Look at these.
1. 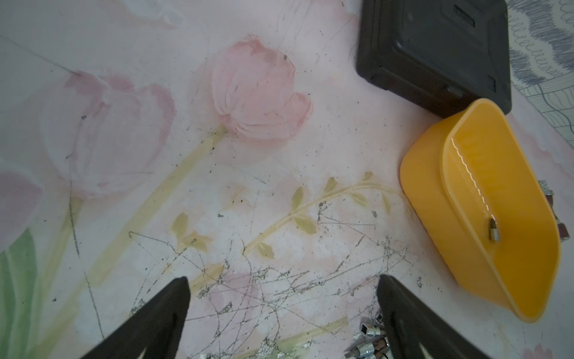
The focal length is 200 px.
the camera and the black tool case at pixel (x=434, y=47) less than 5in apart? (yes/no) no
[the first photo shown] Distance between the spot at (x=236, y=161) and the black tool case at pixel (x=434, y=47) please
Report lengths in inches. ~10.0in
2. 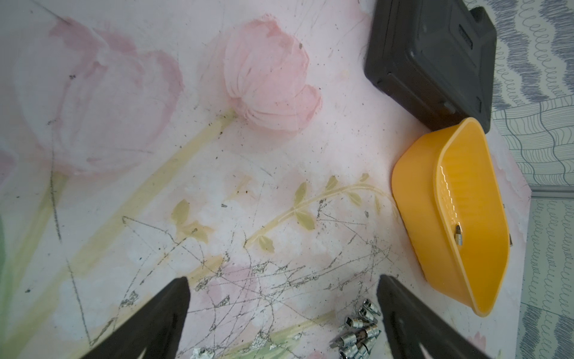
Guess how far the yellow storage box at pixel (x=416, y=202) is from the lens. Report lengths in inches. ~10.0in
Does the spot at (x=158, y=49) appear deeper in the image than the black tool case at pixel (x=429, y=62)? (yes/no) no
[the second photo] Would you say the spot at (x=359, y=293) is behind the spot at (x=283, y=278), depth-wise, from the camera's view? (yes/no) yes
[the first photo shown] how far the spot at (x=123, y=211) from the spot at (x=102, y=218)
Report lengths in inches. ~0.5in
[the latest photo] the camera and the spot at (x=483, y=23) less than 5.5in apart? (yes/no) no
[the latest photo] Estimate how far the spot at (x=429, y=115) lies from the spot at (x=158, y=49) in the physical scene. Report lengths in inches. ~13.7in
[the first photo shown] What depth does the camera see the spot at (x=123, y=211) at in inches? ~6.3in
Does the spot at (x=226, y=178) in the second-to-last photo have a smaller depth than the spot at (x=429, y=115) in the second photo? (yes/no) yes
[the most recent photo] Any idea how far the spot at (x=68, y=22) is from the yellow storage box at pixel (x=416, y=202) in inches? ~13.9in
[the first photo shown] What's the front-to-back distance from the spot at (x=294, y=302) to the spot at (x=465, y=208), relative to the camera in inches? ~4.4in
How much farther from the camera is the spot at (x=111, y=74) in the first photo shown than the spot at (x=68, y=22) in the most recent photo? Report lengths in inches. 1.5in
